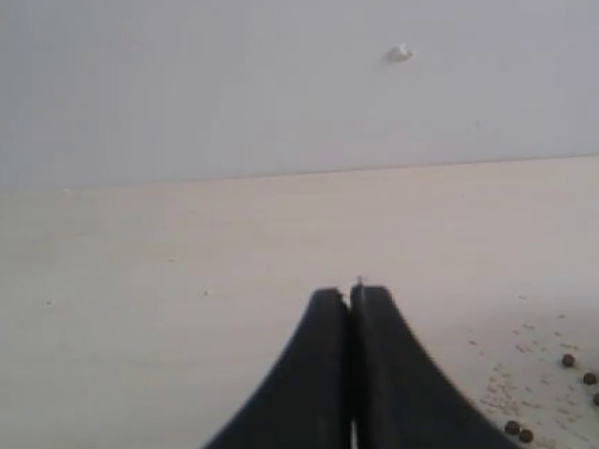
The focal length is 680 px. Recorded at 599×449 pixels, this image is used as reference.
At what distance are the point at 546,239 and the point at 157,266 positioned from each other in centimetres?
33.2

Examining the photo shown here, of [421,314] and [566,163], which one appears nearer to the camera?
[421,314]

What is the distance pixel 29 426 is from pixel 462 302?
299mm

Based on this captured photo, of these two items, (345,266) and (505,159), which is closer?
(345,266)

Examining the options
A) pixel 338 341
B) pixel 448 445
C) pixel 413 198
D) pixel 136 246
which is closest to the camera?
pixel 448 445

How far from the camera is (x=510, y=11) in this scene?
64.4 cm

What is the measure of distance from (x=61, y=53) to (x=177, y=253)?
0.734 feet

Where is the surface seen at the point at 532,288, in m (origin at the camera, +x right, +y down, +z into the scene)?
(0.179, 0.049, 0.524)

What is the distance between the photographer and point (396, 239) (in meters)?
0.601

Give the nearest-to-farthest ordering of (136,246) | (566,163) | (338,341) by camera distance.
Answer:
(338,341) → (136,246) → (566,163)

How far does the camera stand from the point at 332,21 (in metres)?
0.641

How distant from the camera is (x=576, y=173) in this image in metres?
0.700

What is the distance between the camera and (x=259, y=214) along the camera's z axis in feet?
2.155

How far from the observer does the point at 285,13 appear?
63.4 cm

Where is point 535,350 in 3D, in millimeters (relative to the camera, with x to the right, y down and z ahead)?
(158, 84, 462)

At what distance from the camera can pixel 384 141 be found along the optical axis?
0.715 m

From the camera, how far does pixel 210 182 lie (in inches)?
28.57

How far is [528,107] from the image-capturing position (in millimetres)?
701

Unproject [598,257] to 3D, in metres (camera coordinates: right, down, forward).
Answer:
(0.246, 0.027, 0.558)

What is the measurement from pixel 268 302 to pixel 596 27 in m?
0.429

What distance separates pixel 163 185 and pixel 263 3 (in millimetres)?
220

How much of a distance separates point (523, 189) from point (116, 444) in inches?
17.56

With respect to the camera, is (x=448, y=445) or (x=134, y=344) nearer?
(x=448, y=445)
